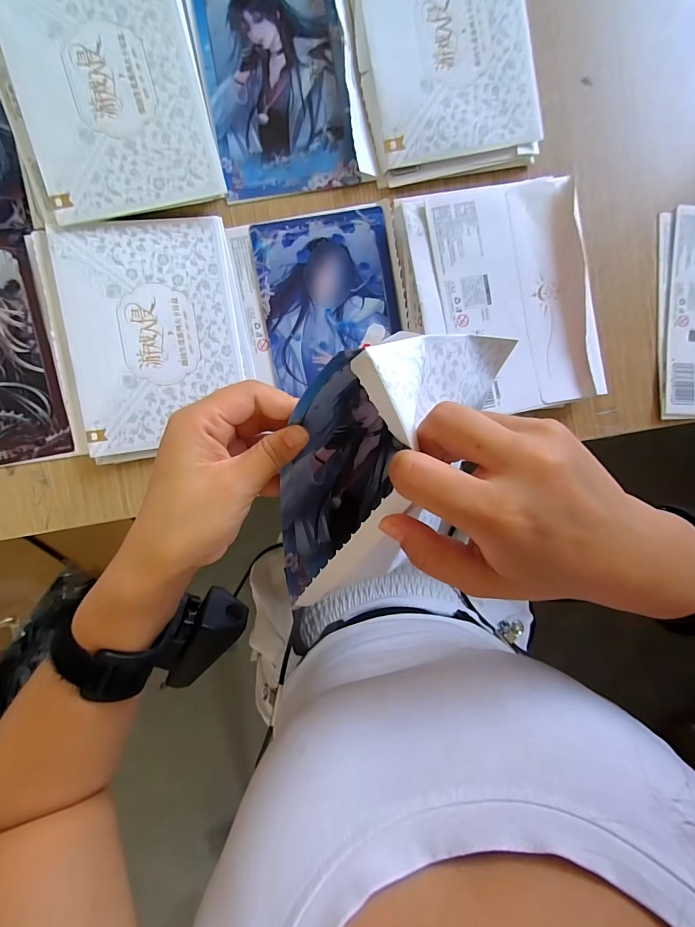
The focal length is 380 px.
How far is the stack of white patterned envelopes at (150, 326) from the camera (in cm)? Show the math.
Opposite edges: (107, 223), (154, 454)
True size ≈ 18.7 cm
Size in pixels = √((154 − 107)² + (454 − 223)²) = 236 px
Distance from the camera = focal length × true size / size in pixels = 380 × 18.7 / 236 = 30.1 cm
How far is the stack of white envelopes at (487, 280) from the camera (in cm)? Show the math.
Opposite edges: (479, 187), (514, 414)
True size ≈ 18.8 cm
Size in pixels = √((514 − 479)² + (414 − 187)²) = 230 px
Distance from the camera = focal length × true size / size in pixels = 380 × 18.8 / 230 = 31.1 cm
